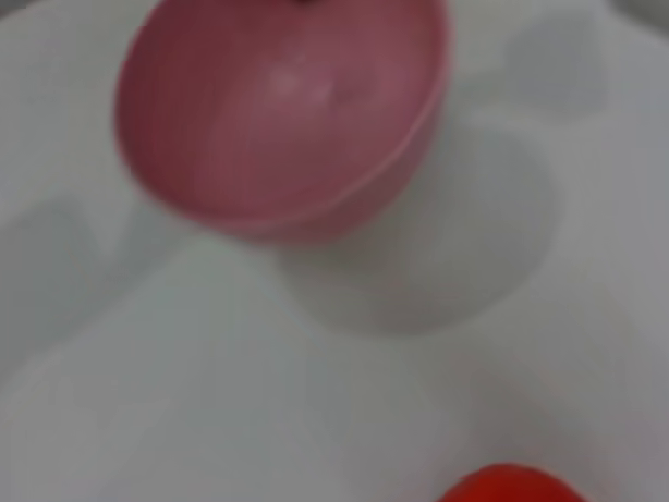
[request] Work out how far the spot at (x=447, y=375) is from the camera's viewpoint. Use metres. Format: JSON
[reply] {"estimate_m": 0.305}
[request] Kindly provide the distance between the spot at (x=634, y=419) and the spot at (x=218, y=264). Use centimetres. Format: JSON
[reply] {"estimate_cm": 22.8}
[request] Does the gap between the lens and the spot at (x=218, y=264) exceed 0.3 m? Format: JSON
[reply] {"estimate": true}
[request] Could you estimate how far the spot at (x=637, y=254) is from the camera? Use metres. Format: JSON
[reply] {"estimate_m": 0.313}
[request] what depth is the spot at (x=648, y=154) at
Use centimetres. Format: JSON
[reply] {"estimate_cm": 34.7}
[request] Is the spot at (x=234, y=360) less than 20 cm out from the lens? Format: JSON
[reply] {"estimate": false}
